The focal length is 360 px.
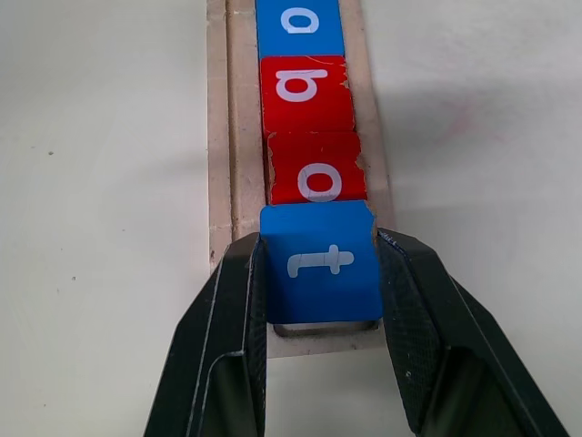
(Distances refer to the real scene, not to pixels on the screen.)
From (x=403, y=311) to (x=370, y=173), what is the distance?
81mm

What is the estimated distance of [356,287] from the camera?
9.4cm

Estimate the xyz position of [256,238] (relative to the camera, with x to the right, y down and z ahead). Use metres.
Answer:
(-0.007, 0.005, 0.091)

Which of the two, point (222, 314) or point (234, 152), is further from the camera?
point (234, 152)

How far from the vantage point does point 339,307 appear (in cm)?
9.3

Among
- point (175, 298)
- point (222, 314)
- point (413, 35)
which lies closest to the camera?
point (222, 314)

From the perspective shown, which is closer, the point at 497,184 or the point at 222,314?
the point at 222,314

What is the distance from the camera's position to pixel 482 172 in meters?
0.153

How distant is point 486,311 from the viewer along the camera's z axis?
6.5 cm

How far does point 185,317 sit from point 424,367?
4.5cm

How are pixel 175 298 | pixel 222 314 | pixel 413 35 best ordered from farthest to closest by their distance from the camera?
pixel 413 35 → pixel 175 298 → pixel 222 314

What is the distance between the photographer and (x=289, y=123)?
129mm

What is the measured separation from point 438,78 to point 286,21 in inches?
2.95

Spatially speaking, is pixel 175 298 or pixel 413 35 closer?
pixel 175 298

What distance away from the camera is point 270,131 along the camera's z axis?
5.04 inches

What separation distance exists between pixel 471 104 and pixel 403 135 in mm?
39

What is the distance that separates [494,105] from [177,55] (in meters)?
0.146

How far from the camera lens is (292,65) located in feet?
0.453

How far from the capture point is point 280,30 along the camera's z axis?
142 mm

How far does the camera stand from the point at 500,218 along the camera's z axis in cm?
14.8

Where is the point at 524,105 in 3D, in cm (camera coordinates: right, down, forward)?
(11.1, -5.3, 16.5)

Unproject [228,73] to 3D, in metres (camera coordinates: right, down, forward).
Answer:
(-0.024, -0.062, 0.152)

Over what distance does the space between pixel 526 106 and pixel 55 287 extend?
0.215 m
